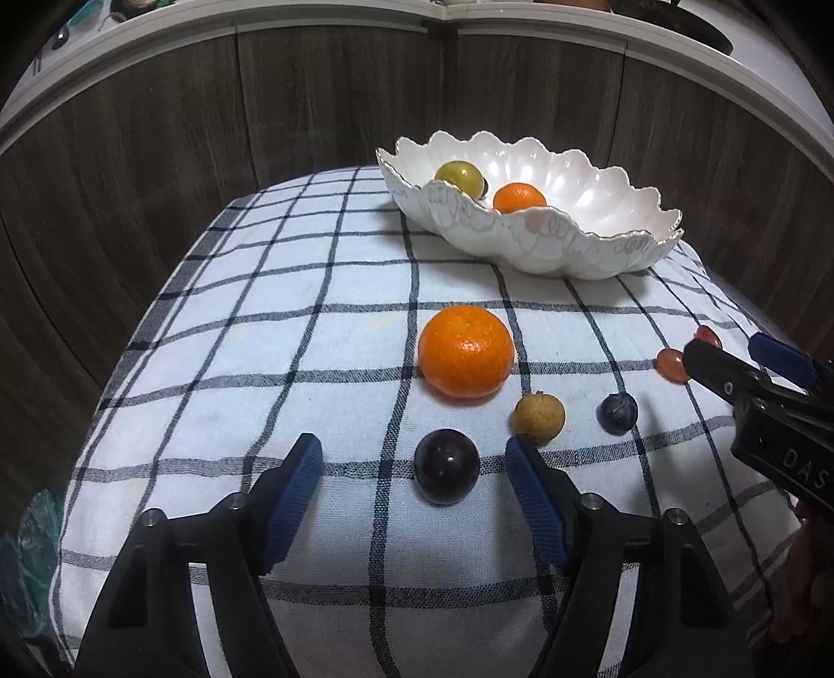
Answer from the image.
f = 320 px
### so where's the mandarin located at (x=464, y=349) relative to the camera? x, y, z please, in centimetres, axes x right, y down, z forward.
(2.2, -0.2, 13.3)

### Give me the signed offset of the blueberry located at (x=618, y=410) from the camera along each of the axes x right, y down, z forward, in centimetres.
(10.0, 2.7, 13.1)

